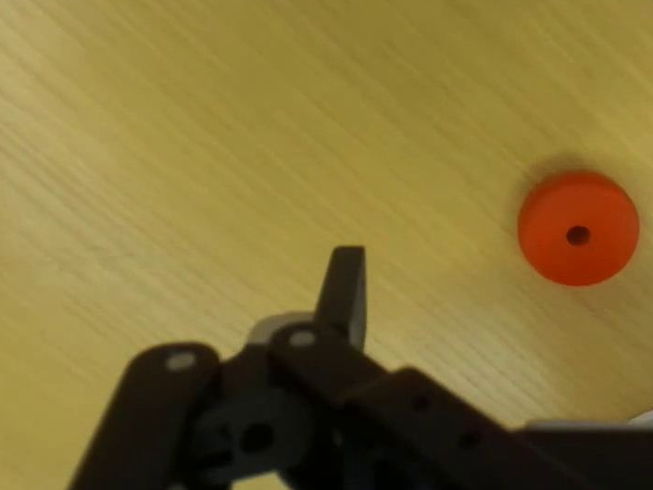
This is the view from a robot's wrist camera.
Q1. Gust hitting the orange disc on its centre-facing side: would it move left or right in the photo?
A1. Right.

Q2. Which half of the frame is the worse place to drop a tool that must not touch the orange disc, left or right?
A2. Right.

